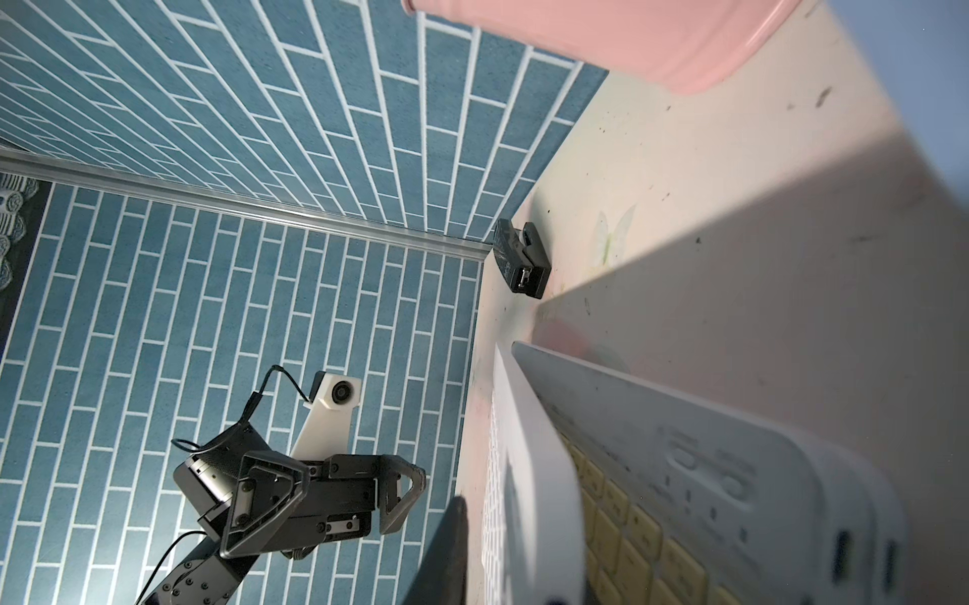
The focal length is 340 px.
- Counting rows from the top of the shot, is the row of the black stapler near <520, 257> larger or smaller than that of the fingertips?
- The row number is smaller for the black stapler near <520, 257>.
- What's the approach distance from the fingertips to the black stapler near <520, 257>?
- Around 21.5 cm to go.
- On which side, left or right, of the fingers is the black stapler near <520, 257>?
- Right, that's it.
